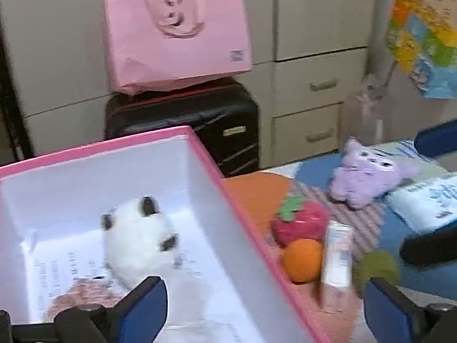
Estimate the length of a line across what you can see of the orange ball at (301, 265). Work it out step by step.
Actual span: about 4.3 cm
Edge pixels: (301, 239), (301, 284)
Span in pixels = 284 - 239 = 45 px
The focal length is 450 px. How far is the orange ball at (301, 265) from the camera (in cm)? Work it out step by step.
Distance = focal length * actual span / span in pixels = 450 * 4.3 / 45 = 43.0 cm
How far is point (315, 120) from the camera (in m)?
1.428
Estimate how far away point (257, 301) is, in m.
0.345
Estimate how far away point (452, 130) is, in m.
0.219
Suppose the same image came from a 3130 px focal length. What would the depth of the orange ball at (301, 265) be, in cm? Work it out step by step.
Distance = focal length * actual span / span in pixels = 3130 * 4.3 / 45 = 299.1 cm
